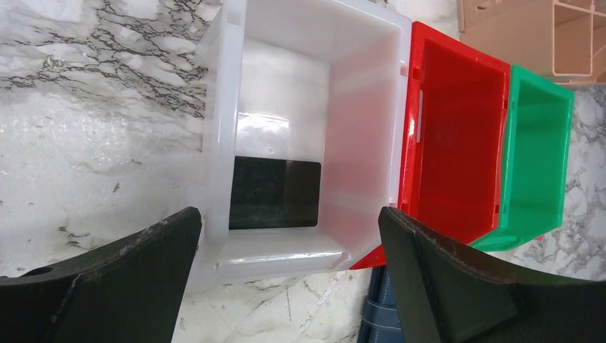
**Question:** does the white bin seen at <304, 58> fall within 3 inches of gripper tips
(yes/no)
**Answer:** No

**Question:** Estimate how far the green bin seen at <542, 101> sits to the left or right of the gripper tips. Report lengths in inches. No need to be exact. Just the number. Use signs: + is right.
**Answer:** +10

**Question:** Along the line the hand is pointing, how far ahead of the fingertips does the green bin seen at <542, 101> lie? Report lengths in inches. No need to be exact. Just the number.
**Answer:** 7

